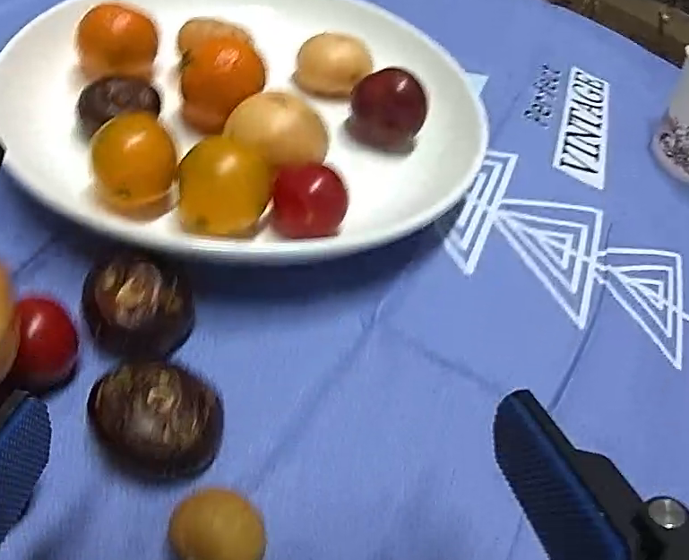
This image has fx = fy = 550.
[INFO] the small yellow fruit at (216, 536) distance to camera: 135 mm
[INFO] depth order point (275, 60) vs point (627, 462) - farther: Point (275, 60)
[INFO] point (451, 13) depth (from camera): 436 mm
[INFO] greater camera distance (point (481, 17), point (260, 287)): Point (481, 17)
